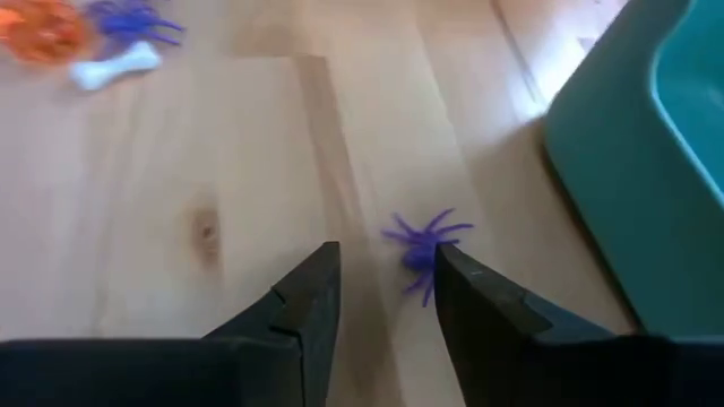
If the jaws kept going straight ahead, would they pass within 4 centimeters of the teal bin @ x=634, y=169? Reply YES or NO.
NO.
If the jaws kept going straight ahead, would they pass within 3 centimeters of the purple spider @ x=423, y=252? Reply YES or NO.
YES.
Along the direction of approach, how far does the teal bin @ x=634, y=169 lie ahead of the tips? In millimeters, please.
~5 millimeters.
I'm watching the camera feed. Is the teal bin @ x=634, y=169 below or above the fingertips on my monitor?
Above.
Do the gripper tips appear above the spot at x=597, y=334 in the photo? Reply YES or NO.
YES.
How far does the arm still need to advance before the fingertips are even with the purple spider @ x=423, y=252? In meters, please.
~0.010 meters.
